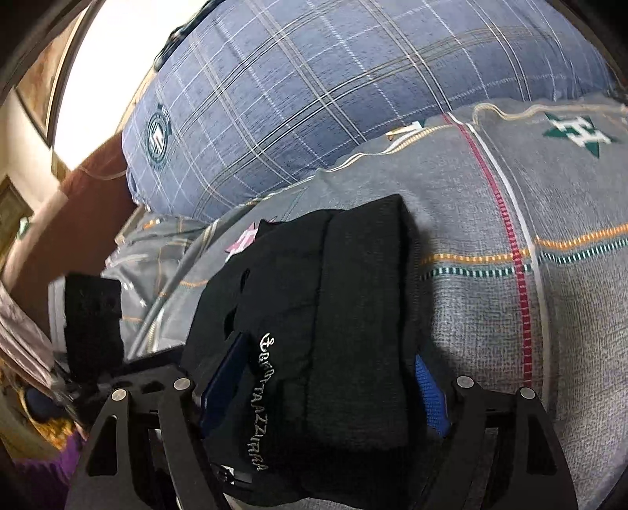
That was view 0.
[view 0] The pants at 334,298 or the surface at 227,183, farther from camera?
the surface at 227,183
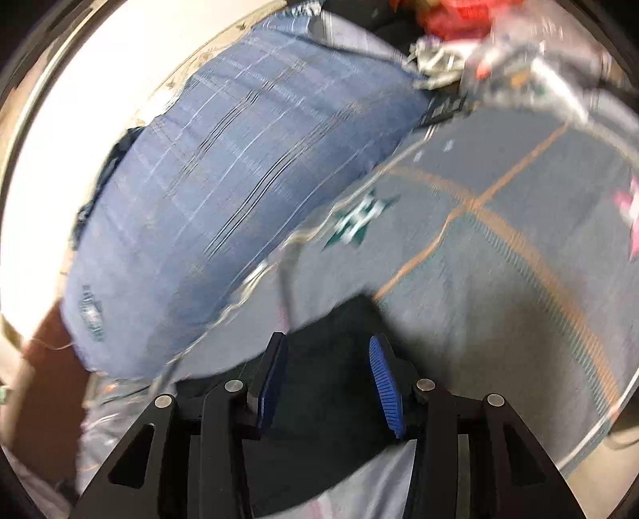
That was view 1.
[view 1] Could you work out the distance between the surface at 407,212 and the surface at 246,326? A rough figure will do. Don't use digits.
two hundred fifty-eight millimetres
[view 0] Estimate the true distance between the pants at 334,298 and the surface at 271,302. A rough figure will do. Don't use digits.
thirty-one millimetres
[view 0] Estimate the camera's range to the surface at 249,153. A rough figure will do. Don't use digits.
three hundred ninety-eight millimetres
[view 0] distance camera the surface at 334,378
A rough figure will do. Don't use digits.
eighty-four millimetres
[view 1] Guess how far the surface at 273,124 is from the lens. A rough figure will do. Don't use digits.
four hundred two millimetres
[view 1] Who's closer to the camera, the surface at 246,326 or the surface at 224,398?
the surface at 224,398
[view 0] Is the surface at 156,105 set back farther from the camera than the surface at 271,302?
yep
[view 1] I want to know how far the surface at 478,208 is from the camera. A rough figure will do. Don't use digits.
one hundred eighty-two millimetres
